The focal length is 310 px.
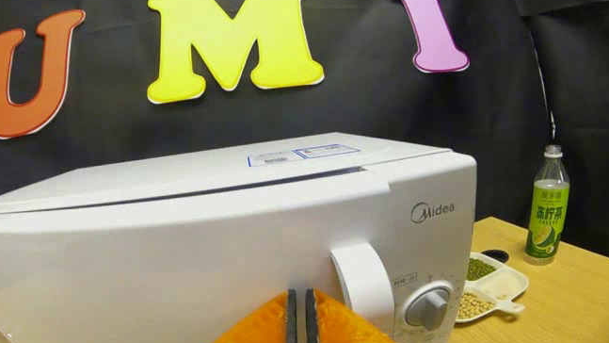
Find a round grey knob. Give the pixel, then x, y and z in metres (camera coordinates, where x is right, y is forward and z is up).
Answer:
[430, 304], at (0.081, 0.165, -0.099)

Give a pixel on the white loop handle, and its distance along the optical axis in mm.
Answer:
(360, 282), 129 mm

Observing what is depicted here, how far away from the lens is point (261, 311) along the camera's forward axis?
123 mm

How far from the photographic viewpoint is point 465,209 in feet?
0.539

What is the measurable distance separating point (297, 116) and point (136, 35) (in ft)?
1.236

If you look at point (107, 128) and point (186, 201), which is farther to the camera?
point (107, 128)

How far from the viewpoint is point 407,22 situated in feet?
1.894

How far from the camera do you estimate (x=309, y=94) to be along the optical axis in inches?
22.35

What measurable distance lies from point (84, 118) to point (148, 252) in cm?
49.6

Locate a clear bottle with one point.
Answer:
[545, 204]

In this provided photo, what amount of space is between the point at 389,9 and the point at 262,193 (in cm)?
63.9

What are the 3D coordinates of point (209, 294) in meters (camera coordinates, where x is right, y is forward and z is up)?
(-0.048, 0.135, -0.070)

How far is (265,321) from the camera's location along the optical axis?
11.4 centimetres

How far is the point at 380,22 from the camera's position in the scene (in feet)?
1.871

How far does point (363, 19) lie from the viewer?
0.568 metres

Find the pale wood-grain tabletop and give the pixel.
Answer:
(585, 328)

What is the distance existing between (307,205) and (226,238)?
0.136 feet

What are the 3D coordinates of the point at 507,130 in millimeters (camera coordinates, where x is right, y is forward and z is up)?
(504, 617, 112)

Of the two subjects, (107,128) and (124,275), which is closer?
(124,275)

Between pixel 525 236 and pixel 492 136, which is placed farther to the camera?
pixel 492 136

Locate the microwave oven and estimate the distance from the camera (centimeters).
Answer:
(200, 249), 13.0 centimeters

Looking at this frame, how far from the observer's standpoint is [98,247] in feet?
0.391
